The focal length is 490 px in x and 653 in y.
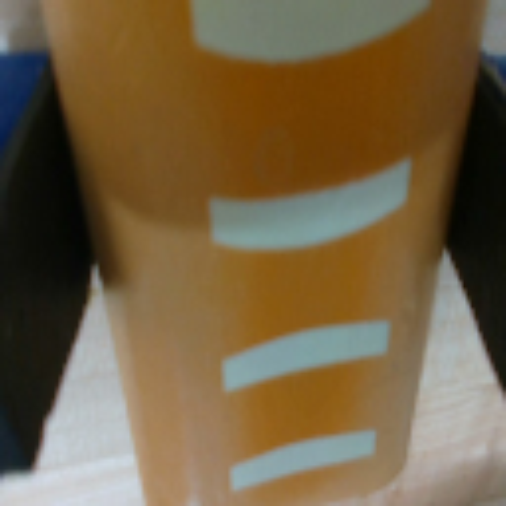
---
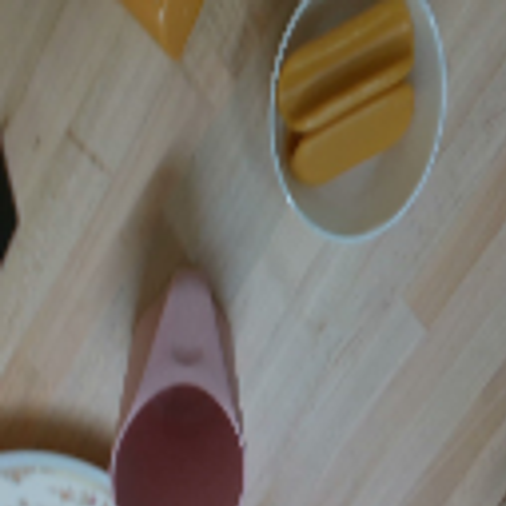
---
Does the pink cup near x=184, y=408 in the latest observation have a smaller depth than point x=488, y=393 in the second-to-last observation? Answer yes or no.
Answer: no
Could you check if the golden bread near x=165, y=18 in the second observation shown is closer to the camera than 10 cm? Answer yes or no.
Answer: no
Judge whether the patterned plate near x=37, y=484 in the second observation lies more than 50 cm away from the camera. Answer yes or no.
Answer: no
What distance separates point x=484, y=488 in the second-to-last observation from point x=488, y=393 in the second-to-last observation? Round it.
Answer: about 3 cm
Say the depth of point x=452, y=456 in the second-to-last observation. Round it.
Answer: about 13 cm
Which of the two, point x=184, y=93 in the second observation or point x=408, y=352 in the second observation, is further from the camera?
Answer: point x=408, y=352 in the second observation
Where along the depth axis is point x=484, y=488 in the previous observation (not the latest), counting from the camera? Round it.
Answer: about 14 cm
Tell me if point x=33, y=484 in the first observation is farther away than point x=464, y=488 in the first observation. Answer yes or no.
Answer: no
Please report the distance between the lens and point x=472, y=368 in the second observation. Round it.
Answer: about 40 cm
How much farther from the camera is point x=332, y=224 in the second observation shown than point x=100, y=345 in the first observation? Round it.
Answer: 22 cm
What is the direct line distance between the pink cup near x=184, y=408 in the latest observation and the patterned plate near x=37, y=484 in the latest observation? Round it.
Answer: about 13 cm
